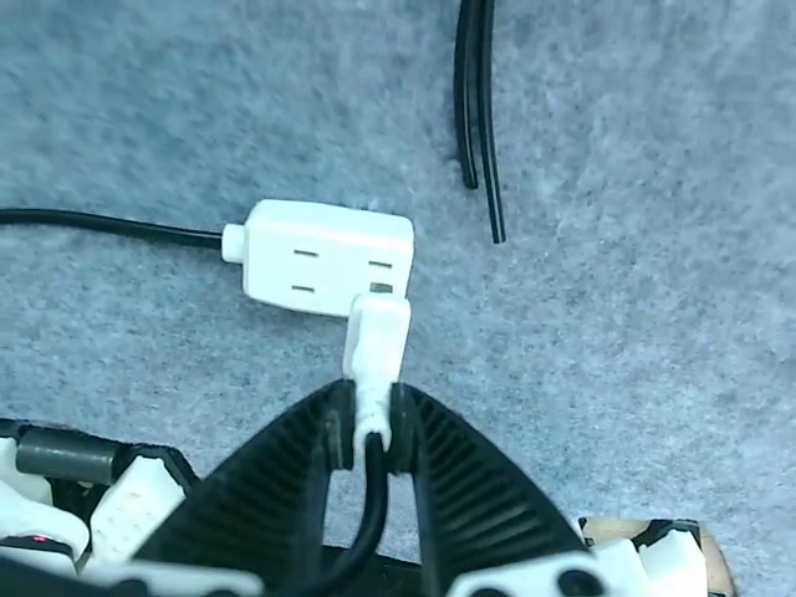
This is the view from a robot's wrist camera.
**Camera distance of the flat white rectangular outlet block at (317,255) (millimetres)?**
166 mm

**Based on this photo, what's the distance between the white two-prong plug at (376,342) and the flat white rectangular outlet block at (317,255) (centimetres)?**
4.1 cm

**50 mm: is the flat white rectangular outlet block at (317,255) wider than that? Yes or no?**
no

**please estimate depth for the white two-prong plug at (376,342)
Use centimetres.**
13.9 cm

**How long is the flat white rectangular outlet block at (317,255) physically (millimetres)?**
58 mm

